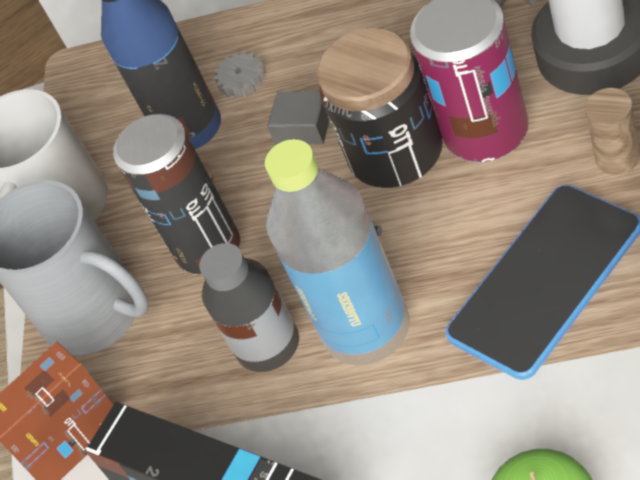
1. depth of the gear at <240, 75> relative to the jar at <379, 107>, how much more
17 cm.
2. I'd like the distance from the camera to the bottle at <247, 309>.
100 cm.
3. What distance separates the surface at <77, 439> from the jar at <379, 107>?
32 cm.
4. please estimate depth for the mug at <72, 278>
105 cm.
